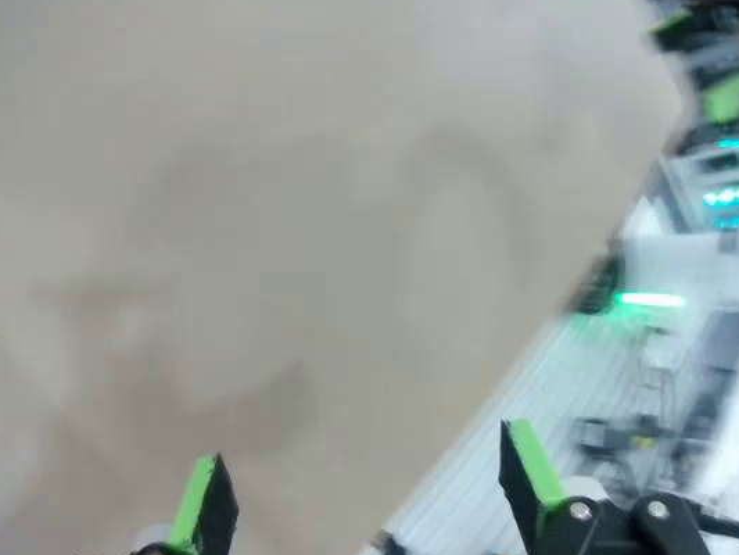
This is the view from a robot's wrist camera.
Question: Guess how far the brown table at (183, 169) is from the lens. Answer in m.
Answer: ~0.283 meters

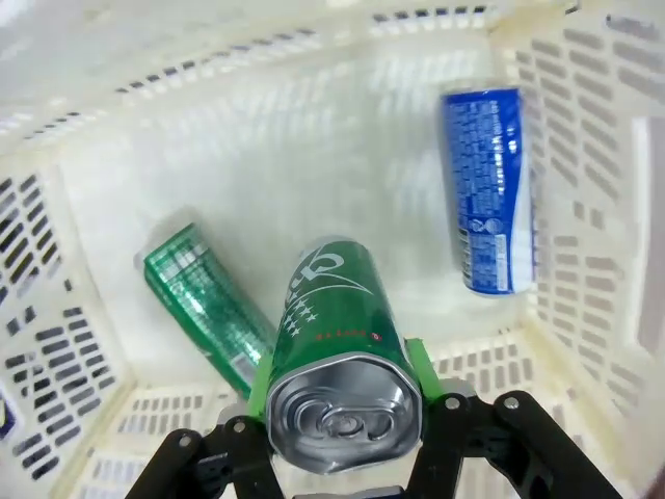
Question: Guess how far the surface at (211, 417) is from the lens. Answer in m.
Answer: ~0.267 meters

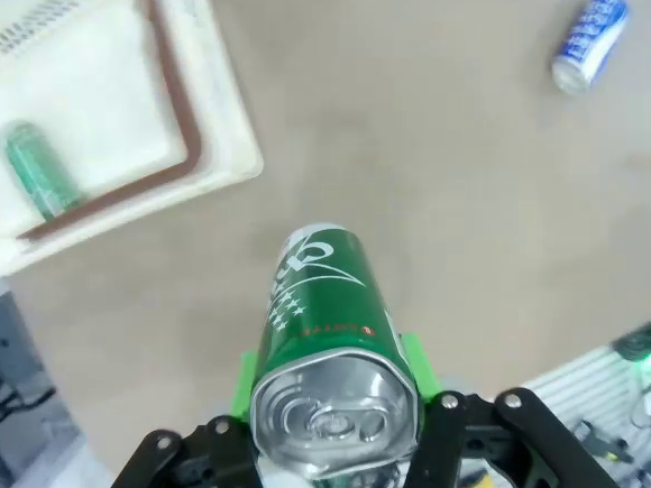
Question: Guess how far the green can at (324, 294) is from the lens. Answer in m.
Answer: ~0.132 meters

